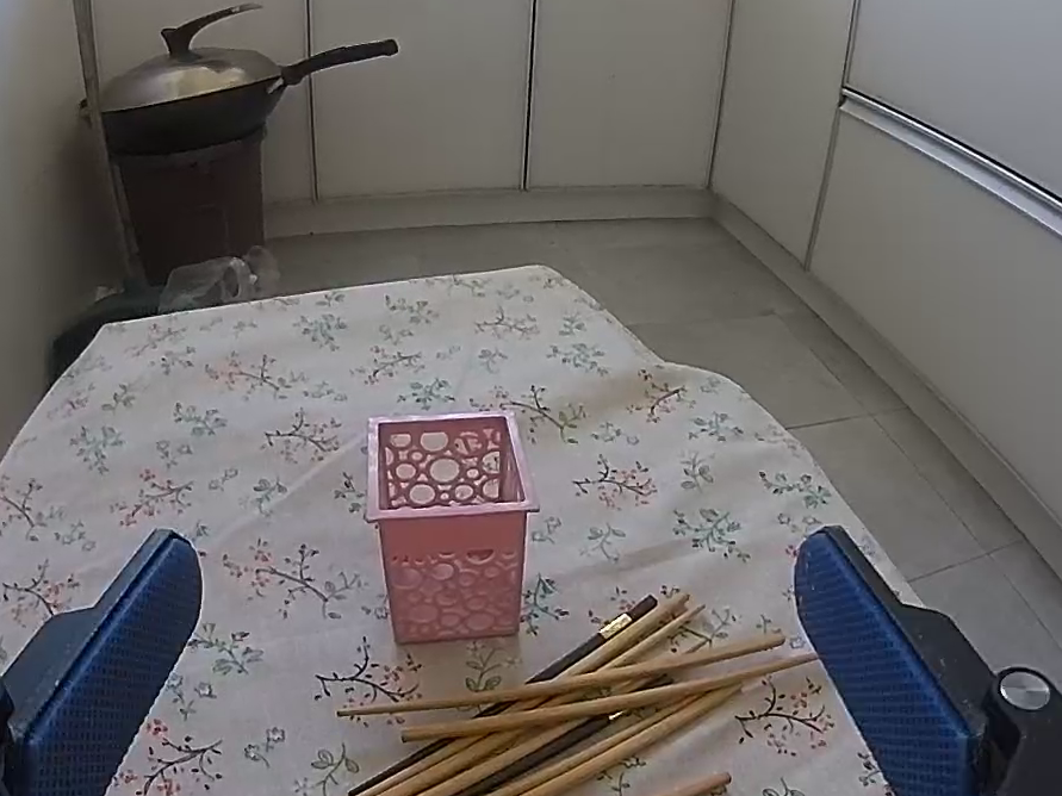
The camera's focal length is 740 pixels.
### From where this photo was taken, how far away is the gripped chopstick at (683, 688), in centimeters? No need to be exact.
Maybe 34 centimeters.

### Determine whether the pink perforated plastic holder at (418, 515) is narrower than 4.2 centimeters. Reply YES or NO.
NO

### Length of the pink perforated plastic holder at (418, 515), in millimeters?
It's about 119 millimeters long.

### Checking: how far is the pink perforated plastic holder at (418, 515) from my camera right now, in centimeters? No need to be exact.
The camera is 32 centimeters from the pink perforated plastic holder at (418, 515).

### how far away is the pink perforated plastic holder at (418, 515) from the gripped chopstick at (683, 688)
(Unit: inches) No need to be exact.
The distance is about 6 inches.

